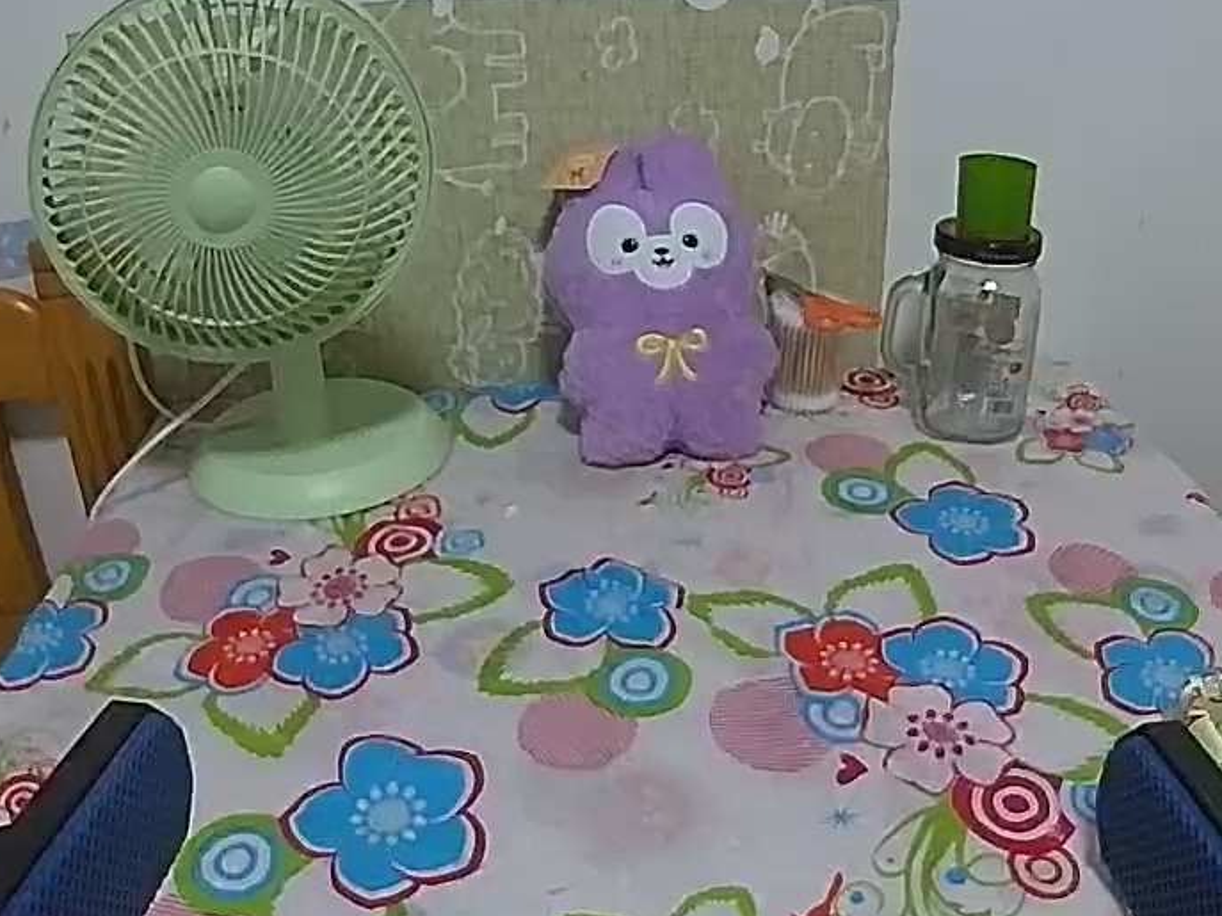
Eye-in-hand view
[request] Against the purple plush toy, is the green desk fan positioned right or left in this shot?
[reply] left
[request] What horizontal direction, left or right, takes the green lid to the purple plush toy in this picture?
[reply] left
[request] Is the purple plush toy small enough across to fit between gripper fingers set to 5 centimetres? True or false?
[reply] False
